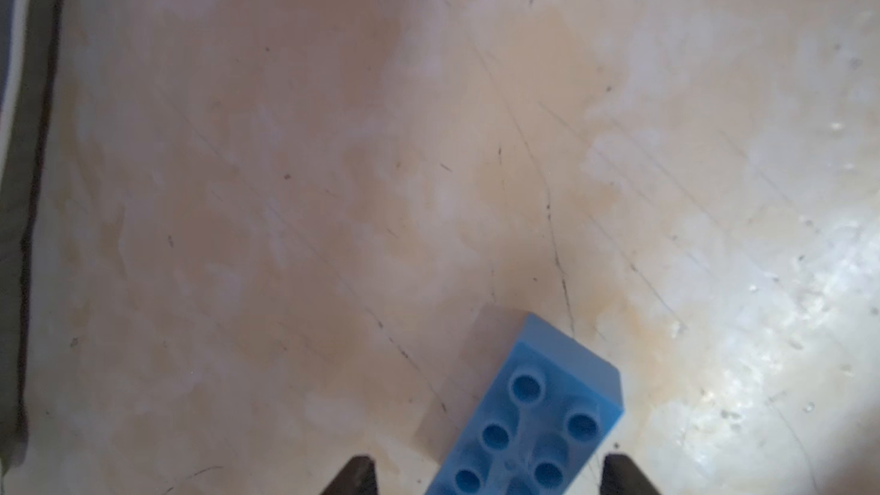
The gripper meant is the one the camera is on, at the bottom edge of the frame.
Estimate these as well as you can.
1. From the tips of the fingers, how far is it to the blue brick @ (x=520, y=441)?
Close to 1.7 cm.
